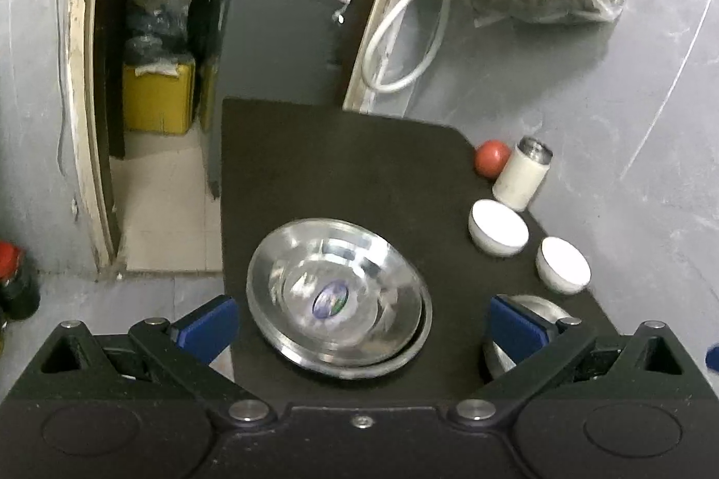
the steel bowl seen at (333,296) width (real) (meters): 0.165
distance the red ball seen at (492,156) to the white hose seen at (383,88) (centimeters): 34.7
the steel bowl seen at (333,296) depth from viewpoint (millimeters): 352
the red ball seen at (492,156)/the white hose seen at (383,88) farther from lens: white hose
